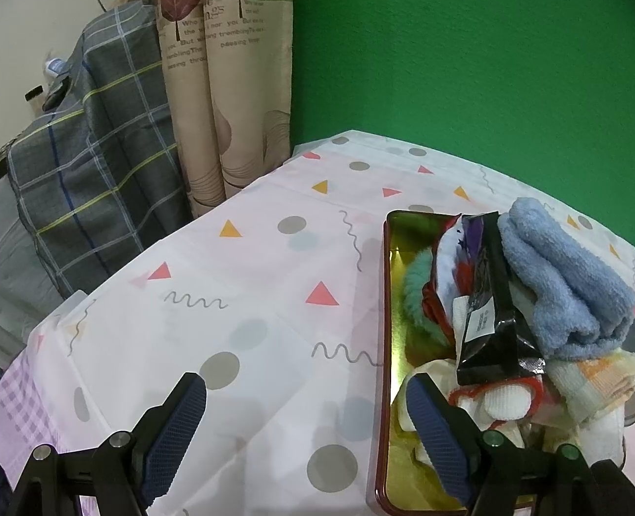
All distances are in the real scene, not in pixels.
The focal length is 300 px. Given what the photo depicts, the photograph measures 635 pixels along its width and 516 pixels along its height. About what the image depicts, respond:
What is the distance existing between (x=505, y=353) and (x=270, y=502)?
15.9cm

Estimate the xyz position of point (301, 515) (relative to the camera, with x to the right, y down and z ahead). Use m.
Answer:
(-0.008, 0.148, 0.129)

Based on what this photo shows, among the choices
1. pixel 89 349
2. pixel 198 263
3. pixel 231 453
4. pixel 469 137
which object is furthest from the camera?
pixel 469 137

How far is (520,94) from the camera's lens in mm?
352

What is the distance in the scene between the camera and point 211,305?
0.831 ft

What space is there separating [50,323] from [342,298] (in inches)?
12.95

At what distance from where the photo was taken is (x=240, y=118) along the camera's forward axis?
16.80 inches

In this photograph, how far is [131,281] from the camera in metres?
0.280

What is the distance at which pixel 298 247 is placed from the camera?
0.306m

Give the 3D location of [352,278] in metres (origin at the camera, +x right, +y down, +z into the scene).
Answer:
(0.032, 0.018, 0.271)

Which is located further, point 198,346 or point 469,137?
point 469,137

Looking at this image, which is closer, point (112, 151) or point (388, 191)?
point (388, 191)

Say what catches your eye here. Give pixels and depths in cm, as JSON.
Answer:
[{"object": "pink patterned cloth", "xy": [234, 306], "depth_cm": 25.1}, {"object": "blue towel", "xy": [563, 286], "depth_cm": 12.5}, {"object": "curtain", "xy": [224, 85], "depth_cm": 38.4}, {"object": "red-edged white sock", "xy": [504, 399], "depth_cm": 12.2}, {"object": "black packet", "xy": [489, 321], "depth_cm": 14.0}]

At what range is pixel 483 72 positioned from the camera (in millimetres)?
373

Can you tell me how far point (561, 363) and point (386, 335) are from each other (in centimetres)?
10.9

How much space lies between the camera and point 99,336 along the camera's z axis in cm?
22.2

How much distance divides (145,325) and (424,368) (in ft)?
0.767

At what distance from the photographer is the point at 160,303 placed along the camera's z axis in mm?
257
